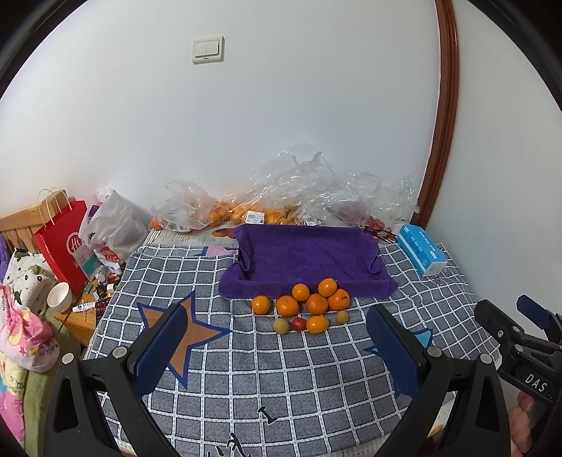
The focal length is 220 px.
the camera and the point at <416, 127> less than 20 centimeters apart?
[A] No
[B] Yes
A
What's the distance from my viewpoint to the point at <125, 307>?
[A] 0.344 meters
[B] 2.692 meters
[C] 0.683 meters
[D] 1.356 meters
A
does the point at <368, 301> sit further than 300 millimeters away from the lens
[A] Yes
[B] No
A
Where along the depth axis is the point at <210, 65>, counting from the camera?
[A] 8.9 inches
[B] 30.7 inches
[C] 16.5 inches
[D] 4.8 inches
C
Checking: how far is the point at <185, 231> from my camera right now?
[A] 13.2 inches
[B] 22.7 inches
B
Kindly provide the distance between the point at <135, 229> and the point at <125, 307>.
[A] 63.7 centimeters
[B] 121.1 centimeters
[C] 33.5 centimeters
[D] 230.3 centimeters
C
